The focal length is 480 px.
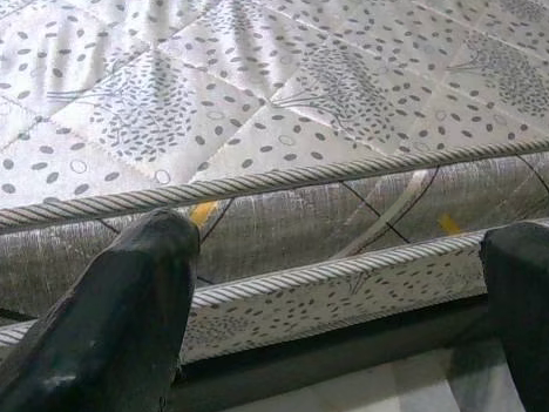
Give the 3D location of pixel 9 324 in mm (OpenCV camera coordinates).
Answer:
(-152, 68, 283)

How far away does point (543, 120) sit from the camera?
376 mm

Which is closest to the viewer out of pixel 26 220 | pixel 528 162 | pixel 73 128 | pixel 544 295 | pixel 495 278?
pixel 544 295

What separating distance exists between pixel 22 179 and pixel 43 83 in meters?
0.080

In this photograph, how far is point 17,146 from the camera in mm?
288

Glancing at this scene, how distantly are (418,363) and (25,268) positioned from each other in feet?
1.911

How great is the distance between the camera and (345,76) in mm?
370

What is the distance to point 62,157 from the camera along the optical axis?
0.943ft

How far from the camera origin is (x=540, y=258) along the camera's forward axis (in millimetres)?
76

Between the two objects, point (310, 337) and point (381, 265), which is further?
point (310, 337)

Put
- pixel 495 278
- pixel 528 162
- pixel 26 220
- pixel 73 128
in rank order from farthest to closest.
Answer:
pixel 528 162
pixel 73 128
pixel 26 220
pixel 495 278

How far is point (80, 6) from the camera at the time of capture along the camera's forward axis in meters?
0.376

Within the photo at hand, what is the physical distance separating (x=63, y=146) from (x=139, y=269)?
24.9cm

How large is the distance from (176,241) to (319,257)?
251 millimetres

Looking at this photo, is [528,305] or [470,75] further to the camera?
[470,75]

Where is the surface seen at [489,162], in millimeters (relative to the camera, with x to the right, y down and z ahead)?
(158, -32, 343)

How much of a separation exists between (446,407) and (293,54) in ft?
1.781

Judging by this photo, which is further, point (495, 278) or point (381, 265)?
point (381, 265)

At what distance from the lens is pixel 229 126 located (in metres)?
0.322

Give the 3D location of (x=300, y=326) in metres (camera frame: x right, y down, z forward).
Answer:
(0.024, 0.106, 0.418)

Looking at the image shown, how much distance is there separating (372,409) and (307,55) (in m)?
0.487

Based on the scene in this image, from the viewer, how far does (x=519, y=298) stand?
8.2 cm

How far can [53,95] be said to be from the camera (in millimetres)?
316
